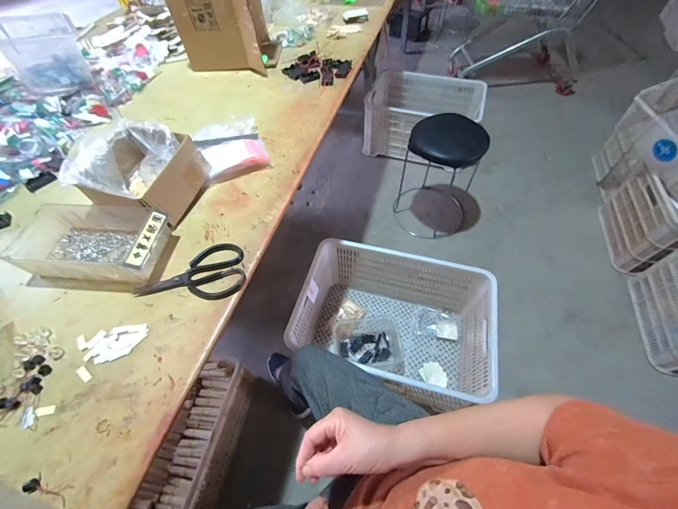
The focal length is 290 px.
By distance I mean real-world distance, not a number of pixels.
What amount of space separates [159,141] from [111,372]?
1.511ft

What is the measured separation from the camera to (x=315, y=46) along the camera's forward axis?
103.1cm

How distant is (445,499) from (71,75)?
1.267m

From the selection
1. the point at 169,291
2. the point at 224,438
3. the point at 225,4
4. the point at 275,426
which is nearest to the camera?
the point at 169,291

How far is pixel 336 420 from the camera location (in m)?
0.353

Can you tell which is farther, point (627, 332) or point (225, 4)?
point (627, 332)

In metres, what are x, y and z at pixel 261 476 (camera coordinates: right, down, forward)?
(-0.261, 0.745, 0.985)

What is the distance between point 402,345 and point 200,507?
0.792 meters

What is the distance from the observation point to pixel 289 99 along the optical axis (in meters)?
0.844

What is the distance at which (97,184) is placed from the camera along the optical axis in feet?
1.831

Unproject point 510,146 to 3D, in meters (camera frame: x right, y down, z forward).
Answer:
(1.103, -0.699, 1.893)

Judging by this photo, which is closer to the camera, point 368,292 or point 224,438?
point 224,438

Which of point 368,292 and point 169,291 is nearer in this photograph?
point 169,291

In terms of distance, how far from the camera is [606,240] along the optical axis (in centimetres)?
141.8

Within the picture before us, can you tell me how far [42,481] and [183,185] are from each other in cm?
47.9

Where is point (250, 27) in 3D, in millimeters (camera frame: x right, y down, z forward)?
(-253, -650, 840)

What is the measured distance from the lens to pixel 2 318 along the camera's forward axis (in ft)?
1.615

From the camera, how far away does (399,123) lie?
5.378 feet

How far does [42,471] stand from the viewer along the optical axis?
0.373 metres

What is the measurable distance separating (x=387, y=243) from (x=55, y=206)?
1209 mm

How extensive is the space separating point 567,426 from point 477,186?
1.564 m

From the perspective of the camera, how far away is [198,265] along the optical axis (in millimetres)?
534

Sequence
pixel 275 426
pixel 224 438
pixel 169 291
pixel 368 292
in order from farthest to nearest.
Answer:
pixel 368 292
pixel 275 426
pixel 224 438
pixel 169 291
